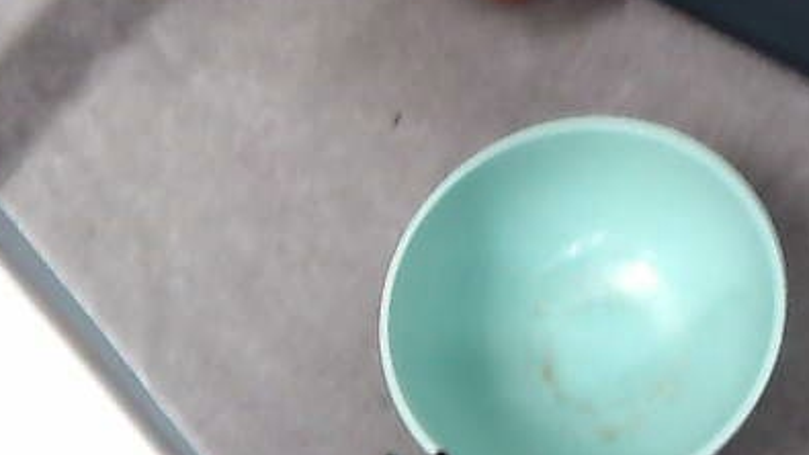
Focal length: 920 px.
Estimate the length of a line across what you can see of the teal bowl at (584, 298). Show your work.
True span ≈ 12.0 cm
Edge pixels: (381, 312), (783, 312)
Apparent span = 783 - 381 = 402 px
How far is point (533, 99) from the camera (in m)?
0.370
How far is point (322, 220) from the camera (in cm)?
38.6
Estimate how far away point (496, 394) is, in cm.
32.0
